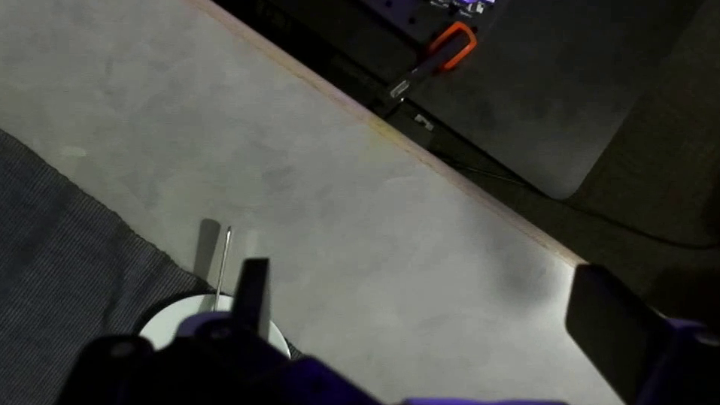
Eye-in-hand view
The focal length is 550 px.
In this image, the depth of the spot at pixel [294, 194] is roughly 47.9 cm.
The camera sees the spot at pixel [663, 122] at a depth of 138.2 cm.
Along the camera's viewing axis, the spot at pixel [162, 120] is 46.1 cm out.
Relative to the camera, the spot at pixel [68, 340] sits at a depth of 45.5 cm.
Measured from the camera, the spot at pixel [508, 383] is 51.8 cm away.
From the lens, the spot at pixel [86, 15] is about 44.8 cm away.
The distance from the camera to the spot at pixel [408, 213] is 49.4 cm.
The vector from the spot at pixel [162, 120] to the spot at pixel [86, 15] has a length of 10.5 cm.
